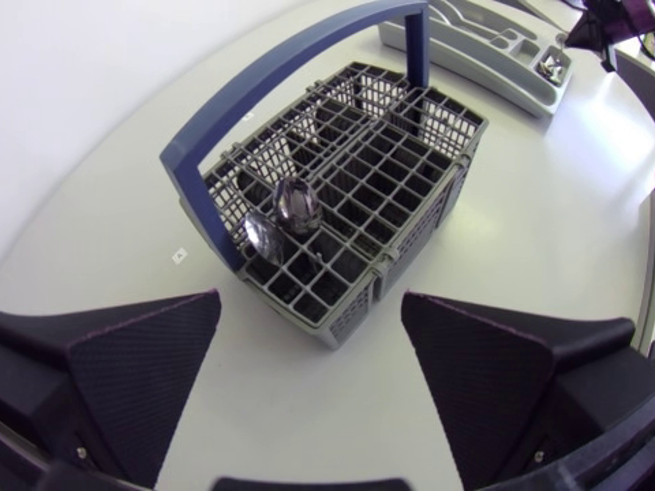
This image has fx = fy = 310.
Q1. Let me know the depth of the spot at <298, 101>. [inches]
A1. 9.7 in from the camera.

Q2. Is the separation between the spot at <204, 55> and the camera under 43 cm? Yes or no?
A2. no

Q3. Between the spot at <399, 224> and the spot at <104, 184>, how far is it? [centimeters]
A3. Somewhere around 47.5 cm.

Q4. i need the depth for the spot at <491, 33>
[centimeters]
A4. Somewhere near 45.6 cm.

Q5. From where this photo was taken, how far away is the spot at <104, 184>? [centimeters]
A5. Depth: 40.9 cm.

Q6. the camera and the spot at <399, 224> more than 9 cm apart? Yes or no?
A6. yes

